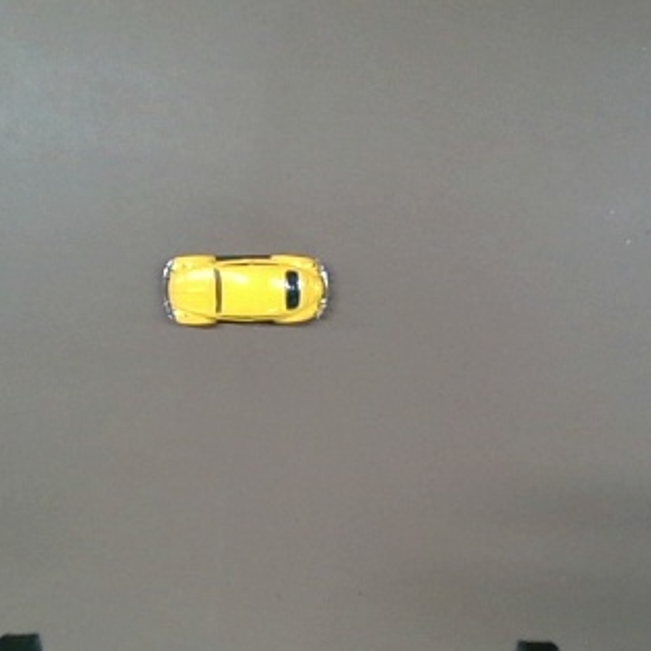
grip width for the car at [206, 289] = 4.5 centimetres
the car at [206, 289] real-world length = 11.1 centimetres
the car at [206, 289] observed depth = 53.6 centimetres
